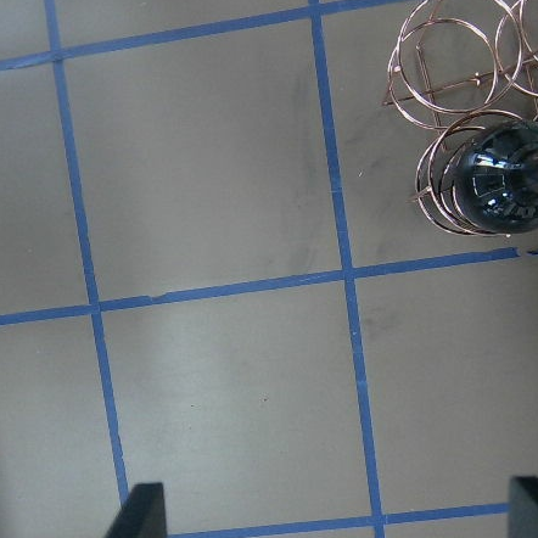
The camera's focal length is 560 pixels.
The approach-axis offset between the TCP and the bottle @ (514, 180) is 19 cm.
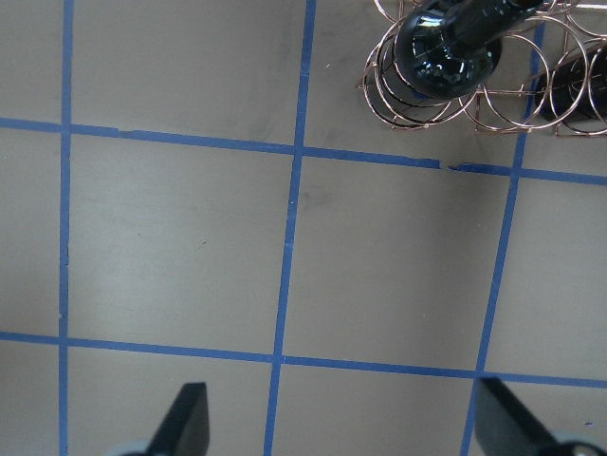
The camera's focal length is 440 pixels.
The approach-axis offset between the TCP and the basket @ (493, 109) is 29 cm.
